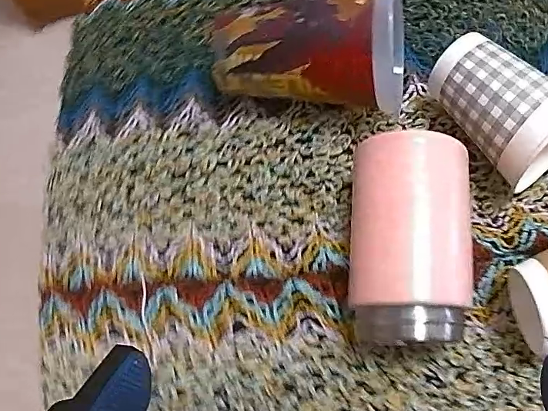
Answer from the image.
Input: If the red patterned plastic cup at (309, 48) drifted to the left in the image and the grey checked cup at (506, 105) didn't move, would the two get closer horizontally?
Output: no
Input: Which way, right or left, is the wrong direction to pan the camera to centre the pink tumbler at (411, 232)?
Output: left
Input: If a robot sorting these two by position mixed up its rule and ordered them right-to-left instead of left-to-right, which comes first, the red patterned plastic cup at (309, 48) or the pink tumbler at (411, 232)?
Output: the pink tumbler
